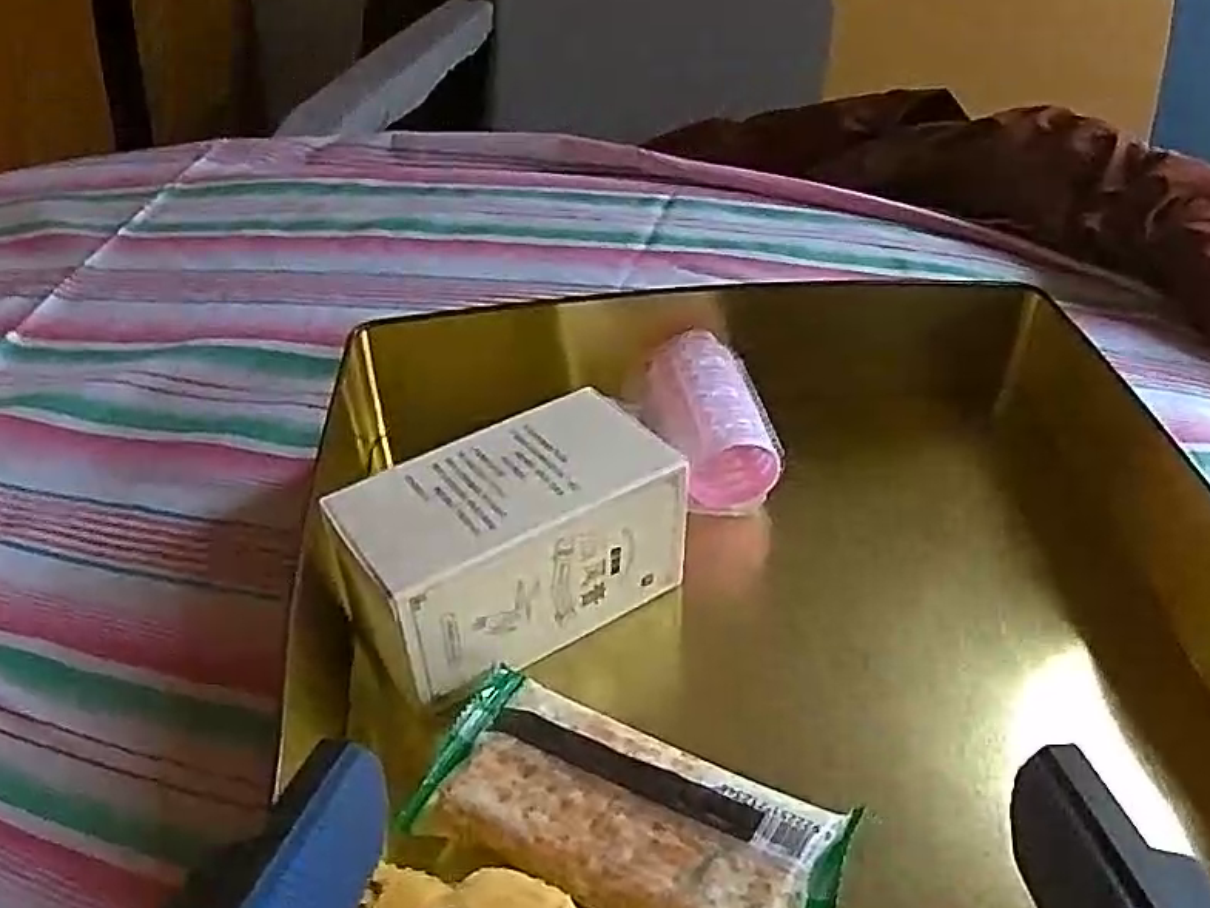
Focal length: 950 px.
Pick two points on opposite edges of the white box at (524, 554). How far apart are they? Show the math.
True size ≈ 7.0 cm
Edges: (473, 432), (563, 648)
Size in pixels = √((563 - 473)² + (648 - 432)²) = 234 px
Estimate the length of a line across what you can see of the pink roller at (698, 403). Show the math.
True size ≈ 7.4 cm
Edges: (666, 342), (756, 514)
Size in pixels = √((756 - 666)² + (514 - 342)²) = 194 px
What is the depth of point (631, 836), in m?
0.212
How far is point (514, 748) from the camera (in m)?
0.232
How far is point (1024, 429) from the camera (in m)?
0.380
